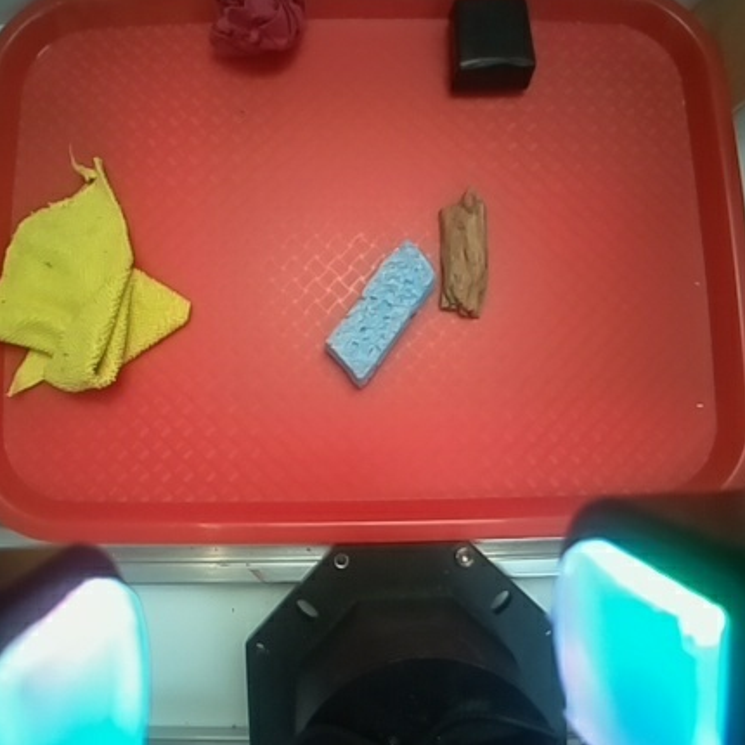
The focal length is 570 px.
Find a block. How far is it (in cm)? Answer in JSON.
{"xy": [402, 285], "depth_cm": 27.9}
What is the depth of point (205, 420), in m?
0.29
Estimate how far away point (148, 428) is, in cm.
29.1
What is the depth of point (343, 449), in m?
0.29
